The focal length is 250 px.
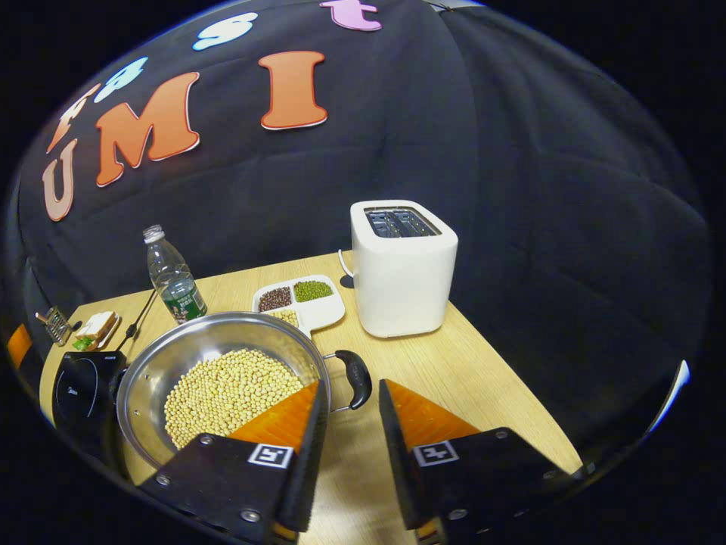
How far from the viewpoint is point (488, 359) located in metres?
0.27

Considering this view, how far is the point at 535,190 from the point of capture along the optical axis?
446mm

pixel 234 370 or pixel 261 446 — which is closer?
pixel 261 446

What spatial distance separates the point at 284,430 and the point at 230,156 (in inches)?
22.83

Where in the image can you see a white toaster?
(402, 265)

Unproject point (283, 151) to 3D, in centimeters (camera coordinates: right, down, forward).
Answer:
(-17.6, -31.7, 47.2)

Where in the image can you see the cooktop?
[83,386]

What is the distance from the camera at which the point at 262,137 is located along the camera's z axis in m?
0.43

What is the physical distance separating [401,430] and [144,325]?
0.52 meters

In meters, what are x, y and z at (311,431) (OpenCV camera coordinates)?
(-0.021, 0.076, 0.080)

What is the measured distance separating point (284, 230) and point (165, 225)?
321 mm

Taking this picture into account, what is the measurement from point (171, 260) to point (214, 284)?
0.25 metres

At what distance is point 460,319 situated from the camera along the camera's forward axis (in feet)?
1.12

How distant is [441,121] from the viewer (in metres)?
0.52

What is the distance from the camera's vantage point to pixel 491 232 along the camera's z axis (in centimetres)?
60.4

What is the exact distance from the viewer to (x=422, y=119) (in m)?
0.51

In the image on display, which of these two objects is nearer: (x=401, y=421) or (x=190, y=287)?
(x=401, y=421)

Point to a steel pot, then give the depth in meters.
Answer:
(181, 333), 0.234 meters

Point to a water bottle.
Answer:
(172, 276)

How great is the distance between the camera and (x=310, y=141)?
47.9cm

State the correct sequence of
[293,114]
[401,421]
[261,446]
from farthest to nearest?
[293,114] → [401,421] → [261,446]
